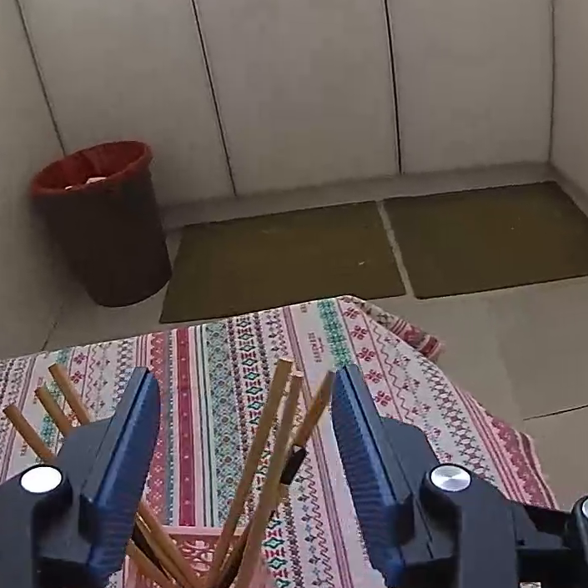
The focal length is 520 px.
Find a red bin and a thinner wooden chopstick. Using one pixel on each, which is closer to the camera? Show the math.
Red bin: pixel (96, 203), depth ≈ 94.9 cm
Thinner wooden chopstick: pixel (54, 410), depth ≈ 27.0 cm
Compare the depths: 27.0 < 94.9
Closer: thinner wooden chopstick
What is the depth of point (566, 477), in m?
0.557
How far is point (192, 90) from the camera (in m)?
1.094
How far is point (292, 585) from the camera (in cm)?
31.6
